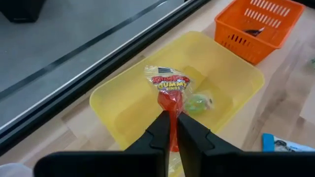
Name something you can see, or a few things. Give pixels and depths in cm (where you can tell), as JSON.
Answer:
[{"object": "green candy", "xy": [197, 103], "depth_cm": 23.2}, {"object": "clear wrapper", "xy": [169, 86]}, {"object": "yellow tub", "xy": [123, 106], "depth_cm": 23.6}]

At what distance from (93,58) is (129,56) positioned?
129.6 centimetres

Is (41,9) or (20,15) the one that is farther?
(41,9)

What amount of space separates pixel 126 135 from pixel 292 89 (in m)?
0.28

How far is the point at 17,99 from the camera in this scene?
121.7 cm

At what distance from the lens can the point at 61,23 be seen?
172.3 cm

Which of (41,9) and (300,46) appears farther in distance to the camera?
(41,9)

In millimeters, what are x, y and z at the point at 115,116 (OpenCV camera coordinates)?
(-63, 39, 230)

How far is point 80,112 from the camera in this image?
239 mm

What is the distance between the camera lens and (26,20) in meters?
1.70

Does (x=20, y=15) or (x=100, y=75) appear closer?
(x=100, y=75)

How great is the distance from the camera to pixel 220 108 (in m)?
0.24

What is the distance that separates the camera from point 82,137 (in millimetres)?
219

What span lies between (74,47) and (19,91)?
578mm

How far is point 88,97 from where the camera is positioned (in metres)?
0.25

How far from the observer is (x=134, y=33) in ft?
5.32

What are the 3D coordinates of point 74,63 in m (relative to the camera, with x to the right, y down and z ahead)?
(-0.748, -0.239, 1.415)

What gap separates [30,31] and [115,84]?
2026 mm
